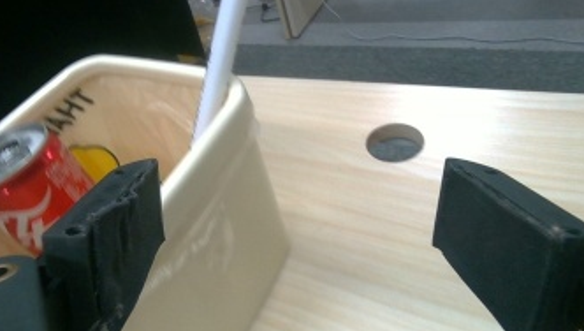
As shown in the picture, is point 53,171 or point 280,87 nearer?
point 53,171

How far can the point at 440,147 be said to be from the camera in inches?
13.42

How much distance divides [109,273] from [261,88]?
40.8 cm

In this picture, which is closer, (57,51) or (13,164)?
(13,164)

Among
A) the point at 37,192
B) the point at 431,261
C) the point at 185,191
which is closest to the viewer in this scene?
the point at 185,191

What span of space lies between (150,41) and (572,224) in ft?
5.207

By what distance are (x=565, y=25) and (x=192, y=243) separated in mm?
1751

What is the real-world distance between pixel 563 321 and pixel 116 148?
0.993 feet

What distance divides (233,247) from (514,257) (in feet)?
0.562

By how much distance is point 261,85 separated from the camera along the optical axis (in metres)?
0.465

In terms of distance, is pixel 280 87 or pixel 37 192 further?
pixel 280 87

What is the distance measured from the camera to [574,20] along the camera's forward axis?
147.6 centimetres

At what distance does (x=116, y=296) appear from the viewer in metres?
0.070

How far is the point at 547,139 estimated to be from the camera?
32.1 cm

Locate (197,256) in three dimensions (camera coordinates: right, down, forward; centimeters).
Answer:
(-4.8, 4.6, 19.4)

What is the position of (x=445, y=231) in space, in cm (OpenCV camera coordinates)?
(3.6, 1.5, 9.3)

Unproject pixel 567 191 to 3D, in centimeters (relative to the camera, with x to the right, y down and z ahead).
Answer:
(19.5, 1.8, 28.7)

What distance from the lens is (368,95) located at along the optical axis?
40.9 cm

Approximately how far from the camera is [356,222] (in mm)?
306

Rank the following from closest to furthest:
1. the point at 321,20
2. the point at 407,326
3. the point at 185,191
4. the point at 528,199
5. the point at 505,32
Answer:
the point at 528,199 → the point at 185,191 → the point at 407,326 → the point at 505,32 → the point at 321,20

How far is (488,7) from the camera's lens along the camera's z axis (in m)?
1.658

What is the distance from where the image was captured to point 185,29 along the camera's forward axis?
62.31 inches

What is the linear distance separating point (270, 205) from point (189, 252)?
0.263ft
